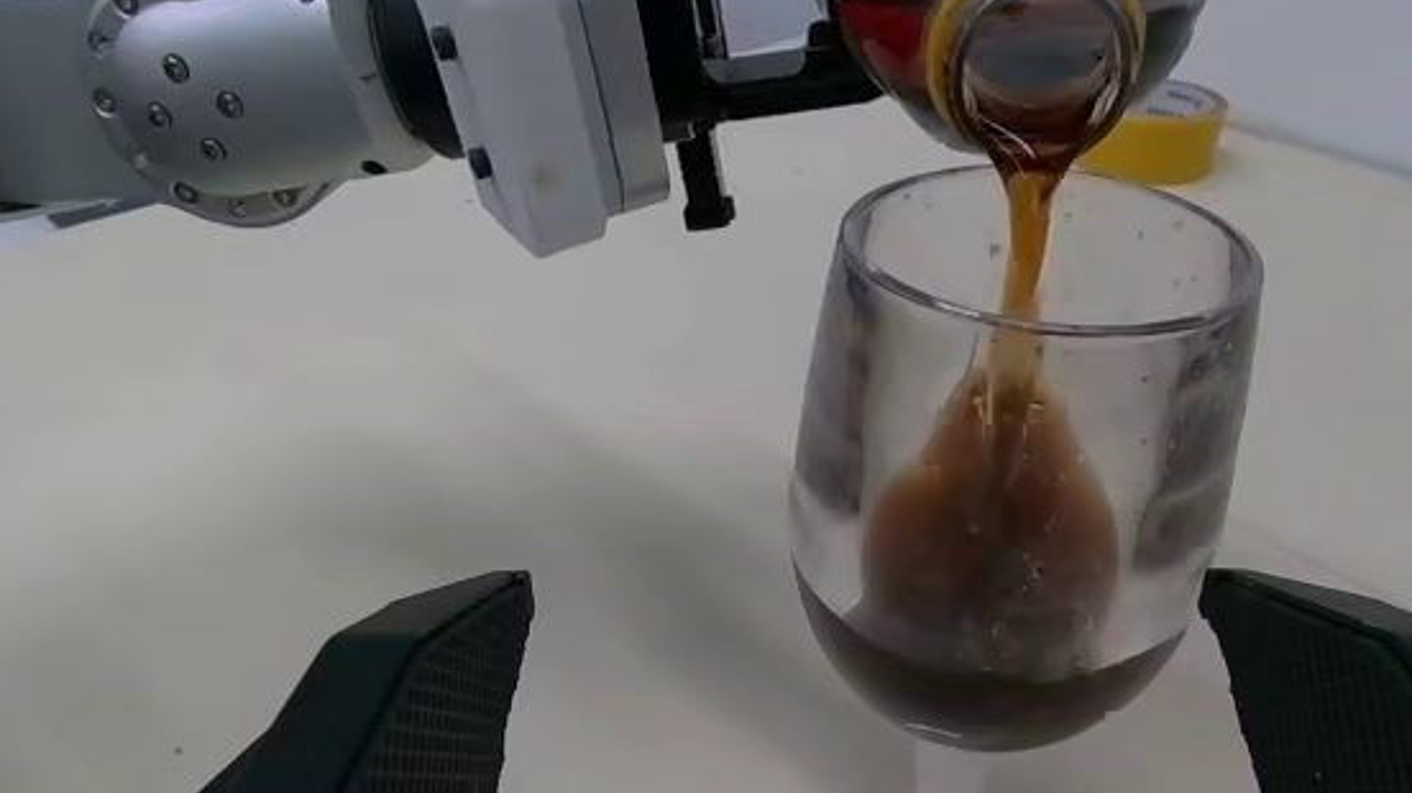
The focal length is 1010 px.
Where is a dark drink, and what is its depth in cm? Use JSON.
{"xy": [963, 709], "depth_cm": 16.3}
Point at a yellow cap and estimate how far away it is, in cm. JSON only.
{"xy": [1167, 141], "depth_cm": 60.7}
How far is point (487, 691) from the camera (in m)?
0.087
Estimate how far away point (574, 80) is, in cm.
18.7
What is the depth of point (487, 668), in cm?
8.7
